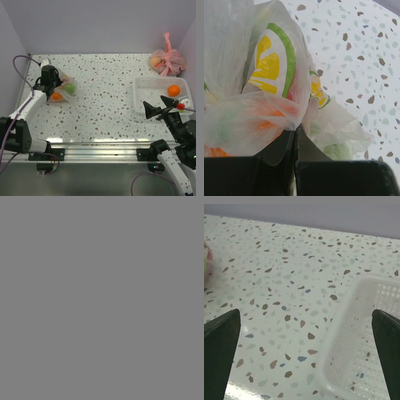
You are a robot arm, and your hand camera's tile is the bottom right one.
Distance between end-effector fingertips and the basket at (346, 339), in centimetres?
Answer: Roughly 31.6 centimetres.
